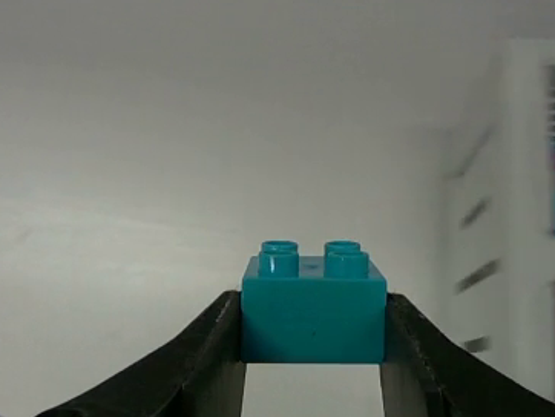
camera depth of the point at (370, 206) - 36.4 centimeters.
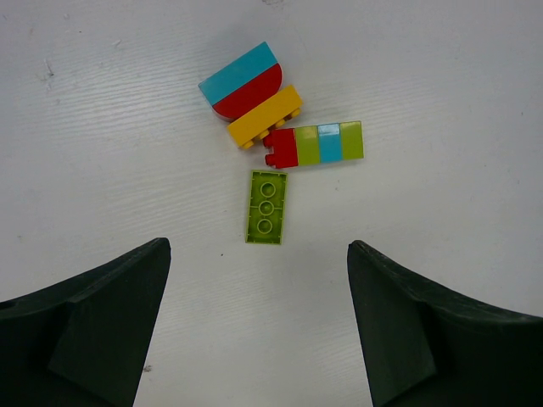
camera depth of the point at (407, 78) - 30.5 centimeters.
